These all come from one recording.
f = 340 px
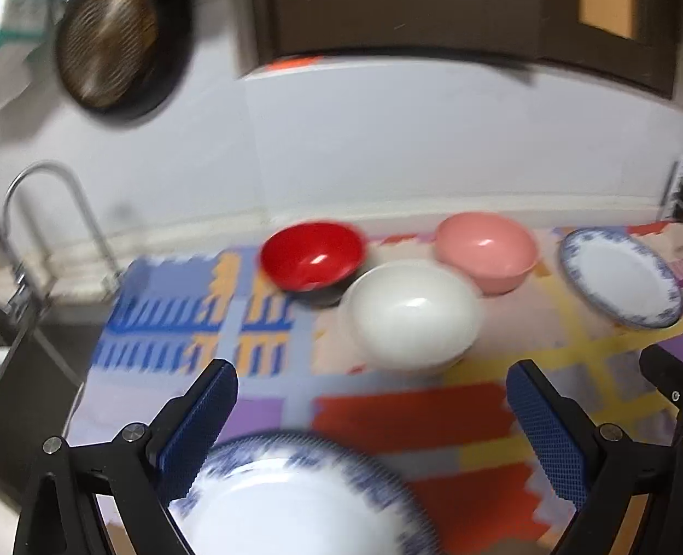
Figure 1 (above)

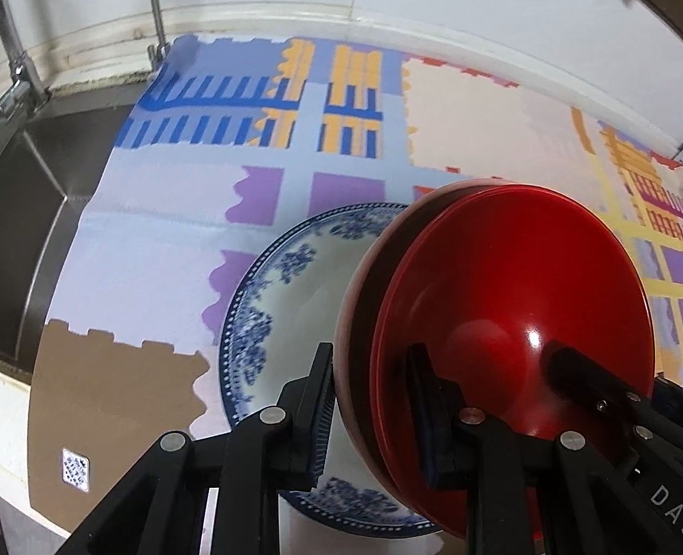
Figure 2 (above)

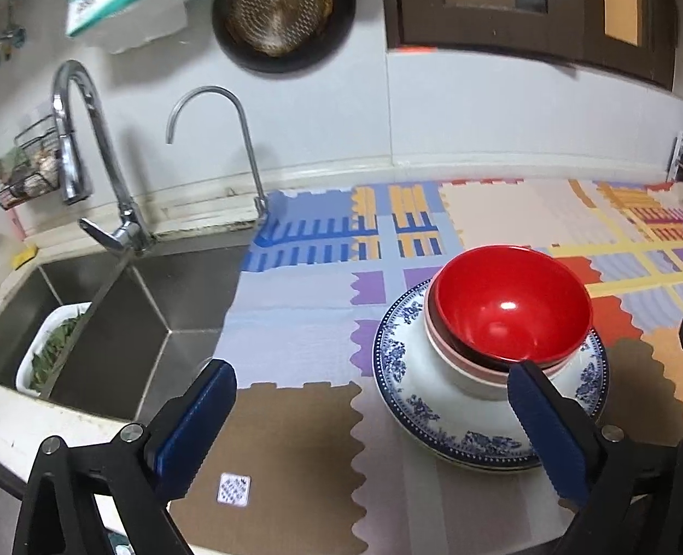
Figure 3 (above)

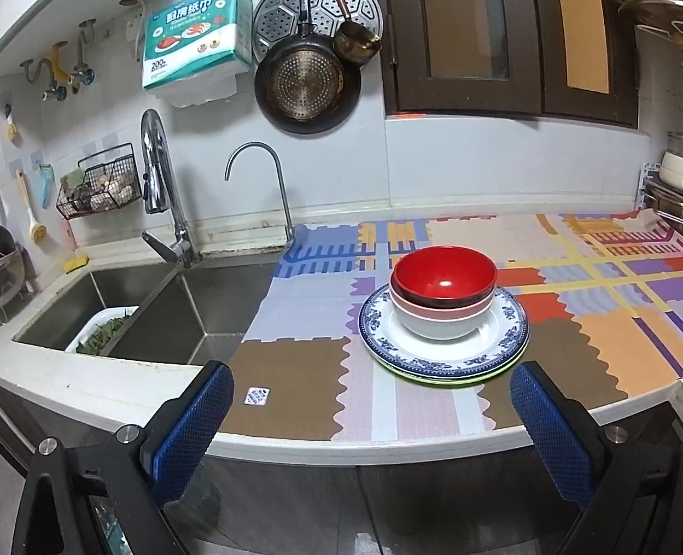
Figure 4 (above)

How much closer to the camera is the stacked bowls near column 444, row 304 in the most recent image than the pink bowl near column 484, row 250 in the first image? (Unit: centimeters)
7.1cm

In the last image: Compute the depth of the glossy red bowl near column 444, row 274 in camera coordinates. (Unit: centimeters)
42.4cm

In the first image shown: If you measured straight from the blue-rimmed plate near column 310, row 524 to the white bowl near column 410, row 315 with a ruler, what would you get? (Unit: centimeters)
22.9cm

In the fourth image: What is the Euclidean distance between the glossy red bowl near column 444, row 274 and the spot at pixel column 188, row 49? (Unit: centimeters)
63.2cm

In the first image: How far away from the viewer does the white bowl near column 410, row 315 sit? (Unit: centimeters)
34.8cm

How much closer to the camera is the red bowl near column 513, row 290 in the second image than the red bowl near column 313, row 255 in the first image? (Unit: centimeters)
27.0cm

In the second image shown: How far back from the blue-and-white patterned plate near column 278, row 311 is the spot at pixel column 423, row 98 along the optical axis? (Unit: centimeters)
14.2cm

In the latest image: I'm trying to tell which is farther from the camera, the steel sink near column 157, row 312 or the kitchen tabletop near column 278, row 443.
the steel sink

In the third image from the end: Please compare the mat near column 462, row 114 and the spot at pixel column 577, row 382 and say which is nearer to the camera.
the spot at pixel column 577, row 382

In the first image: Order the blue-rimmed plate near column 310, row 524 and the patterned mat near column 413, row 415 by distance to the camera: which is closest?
the blue-rimmed plate

